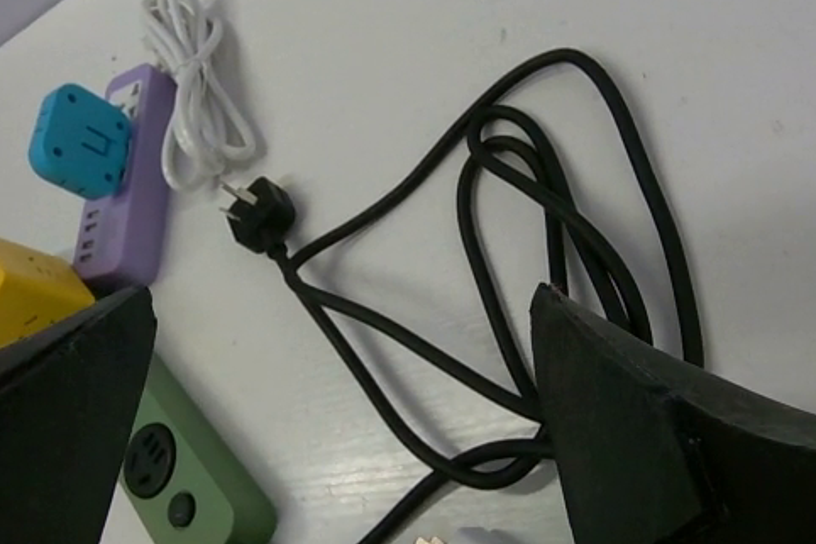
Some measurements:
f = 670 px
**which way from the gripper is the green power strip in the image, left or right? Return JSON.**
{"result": "left"}

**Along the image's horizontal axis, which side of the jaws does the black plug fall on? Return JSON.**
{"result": "left"}

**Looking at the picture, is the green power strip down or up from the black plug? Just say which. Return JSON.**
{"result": "down"}

